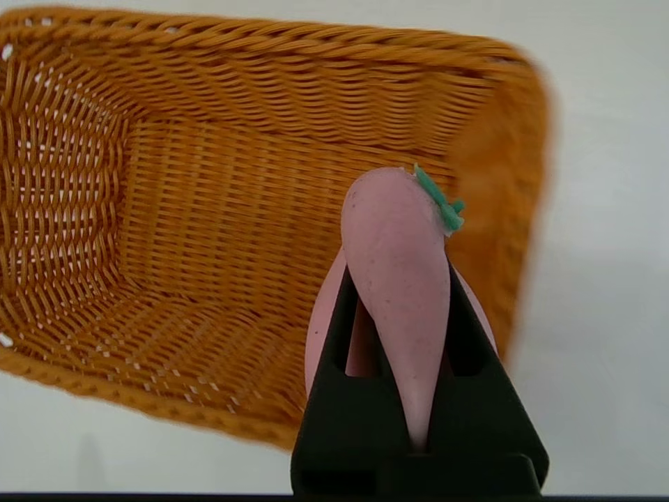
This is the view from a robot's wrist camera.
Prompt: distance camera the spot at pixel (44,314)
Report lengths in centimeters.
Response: Approximately 26.1 centimeters.

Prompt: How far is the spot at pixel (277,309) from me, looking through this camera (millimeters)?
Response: 285 millimeters or so.

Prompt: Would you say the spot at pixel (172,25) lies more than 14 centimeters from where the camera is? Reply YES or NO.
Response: YES

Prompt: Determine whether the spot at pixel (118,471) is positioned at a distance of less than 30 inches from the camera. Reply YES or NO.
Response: YES

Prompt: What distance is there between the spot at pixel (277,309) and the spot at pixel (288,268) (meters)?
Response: It comes to 0.027 meters.

